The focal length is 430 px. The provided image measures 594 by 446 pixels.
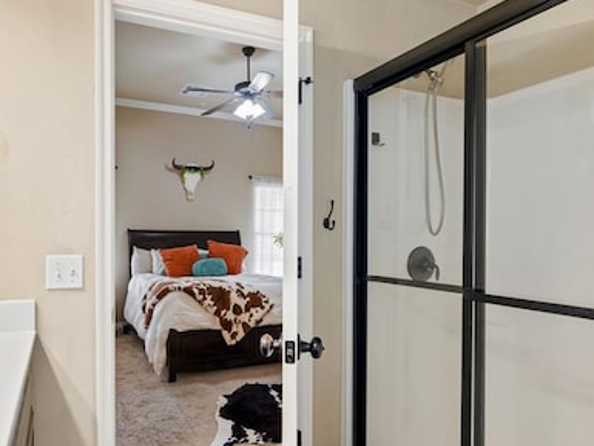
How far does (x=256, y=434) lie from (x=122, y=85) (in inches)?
149

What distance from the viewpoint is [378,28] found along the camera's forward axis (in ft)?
7.14

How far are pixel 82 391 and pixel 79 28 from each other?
1320 mm

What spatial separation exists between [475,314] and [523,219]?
59 centimetres

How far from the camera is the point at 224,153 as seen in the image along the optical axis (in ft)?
19.4

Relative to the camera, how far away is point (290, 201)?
3.97ft

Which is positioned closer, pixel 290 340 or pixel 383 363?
pixel 290 340

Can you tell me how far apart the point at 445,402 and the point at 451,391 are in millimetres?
74

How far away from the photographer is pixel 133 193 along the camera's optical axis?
5.22 meters

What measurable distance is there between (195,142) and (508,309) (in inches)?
182

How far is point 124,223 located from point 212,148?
158 cm

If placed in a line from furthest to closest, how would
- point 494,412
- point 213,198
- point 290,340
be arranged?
point 213,198
point 494,412
point 290,340

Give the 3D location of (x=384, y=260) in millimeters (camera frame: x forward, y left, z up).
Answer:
(2080, -396, -178)

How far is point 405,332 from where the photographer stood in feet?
6.89

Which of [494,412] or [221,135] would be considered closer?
[494,412]

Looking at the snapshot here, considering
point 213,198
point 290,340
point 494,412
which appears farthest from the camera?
point 213,198

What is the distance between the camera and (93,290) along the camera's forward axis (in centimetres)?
147

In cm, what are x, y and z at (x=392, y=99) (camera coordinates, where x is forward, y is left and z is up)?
(208, -42, 57)

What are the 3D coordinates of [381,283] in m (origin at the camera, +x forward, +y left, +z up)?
(2.06, -0.38, -0.29)

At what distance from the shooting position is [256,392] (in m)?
3.21

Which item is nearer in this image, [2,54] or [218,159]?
[2,54]

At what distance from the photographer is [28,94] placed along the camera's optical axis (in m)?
1.39

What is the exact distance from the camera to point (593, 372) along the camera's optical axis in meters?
1.89
